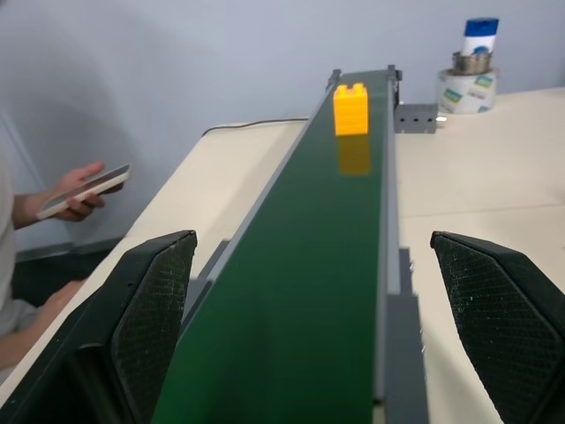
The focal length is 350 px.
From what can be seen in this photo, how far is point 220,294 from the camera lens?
0.176 m

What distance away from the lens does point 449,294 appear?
9.5 centimetres

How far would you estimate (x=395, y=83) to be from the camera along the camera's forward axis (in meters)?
0.530

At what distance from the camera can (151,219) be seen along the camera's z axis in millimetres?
423

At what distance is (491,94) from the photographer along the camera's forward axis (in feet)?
1.787

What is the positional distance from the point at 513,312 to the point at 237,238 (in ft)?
0.551

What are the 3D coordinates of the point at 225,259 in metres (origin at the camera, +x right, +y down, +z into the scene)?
(-0.033, 0.027, 0.203)

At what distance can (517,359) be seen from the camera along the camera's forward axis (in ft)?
0.219

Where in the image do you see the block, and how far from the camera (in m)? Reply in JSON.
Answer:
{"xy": [350, 109], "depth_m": 0.325}

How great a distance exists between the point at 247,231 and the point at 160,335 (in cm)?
15.0

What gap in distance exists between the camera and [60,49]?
0.834 meters

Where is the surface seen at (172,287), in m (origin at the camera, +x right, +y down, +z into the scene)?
(-0.027, 0.018, 0.085)

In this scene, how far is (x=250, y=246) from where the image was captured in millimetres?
209

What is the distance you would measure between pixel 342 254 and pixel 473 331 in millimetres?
106

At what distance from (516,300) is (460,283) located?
0.072 feet

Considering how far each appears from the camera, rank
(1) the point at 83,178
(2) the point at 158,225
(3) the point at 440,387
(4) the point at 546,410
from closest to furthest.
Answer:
(4) the point at 546,410
(3) the point at 440,387
(2) the point at 158,225
(1) the point at 83,178

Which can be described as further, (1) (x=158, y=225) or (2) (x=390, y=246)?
(1) (x=158, y=225)

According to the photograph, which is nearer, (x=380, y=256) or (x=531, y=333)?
(x=531, y=333)
